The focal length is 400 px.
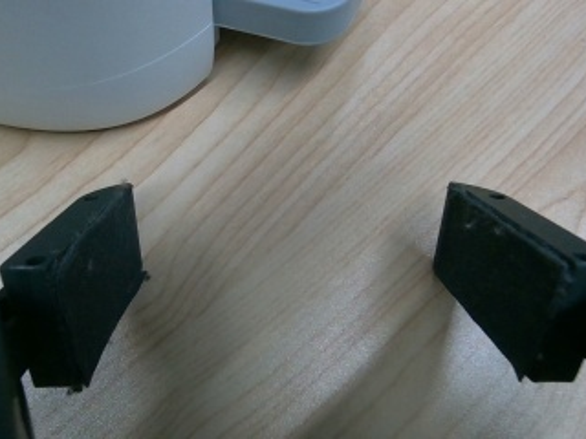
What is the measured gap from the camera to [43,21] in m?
0.081

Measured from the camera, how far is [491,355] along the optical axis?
3.85 inches

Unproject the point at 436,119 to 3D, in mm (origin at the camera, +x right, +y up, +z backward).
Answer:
(44, 31, -127)

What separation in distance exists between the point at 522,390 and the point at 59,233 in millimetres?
105

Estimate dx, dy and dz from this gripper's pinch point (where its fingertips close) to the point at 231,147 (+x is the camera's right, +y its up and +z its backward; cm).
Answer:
(-1.9, 2.4, -0.5)

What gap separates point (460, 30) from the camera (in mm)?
146

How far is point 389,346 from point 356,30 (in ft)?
0.351

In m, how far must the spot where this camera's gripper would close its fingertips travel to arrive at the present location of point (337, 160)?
0.024

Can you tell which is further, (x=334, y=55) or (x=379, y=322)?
(x=334, y=55)

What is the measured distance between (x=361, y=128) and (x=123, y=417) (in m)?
0.100

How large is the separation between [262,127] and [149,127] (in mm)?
35

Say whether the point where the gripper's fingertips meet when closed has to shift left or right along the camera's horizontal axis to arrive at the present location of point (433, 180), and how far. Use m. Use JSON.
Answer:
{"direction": "right", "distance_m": 0.039}

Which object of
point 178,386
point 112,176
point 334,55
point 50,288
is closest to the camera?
point 50,288

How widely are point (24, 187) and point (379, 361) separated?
106 mm

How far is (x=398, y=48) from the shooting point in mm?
139

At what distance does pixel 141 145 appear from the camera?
0.377ft

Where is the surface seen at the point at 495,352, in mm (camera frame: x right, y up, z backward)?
(48, -32, -98)

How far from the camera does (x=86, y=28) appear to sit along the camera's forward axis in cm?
8.5

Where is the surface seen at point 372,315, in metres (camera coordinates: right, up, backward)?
(0.019, -0.024, -0.100)

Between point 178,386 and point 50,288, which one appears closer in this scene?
point 50,288

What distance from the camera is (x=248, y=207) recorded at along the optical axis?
0.109m

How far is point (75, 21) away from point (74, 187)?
45mm

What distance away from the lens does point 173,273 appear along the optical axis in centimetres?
10.0

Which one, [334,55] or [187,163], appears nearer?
[187,163]

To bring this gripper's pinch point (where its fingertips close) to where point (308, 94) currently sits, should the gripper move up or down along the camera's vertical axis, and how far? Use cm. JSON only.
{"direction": "up", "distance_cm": 4.2}

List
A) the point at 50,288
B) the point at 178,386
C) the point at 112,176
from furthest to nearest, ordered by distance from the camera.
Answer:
the point at 112,176 > the point at 178,386 > the point at 50,288

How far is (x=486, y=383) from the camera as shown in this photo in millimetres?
95
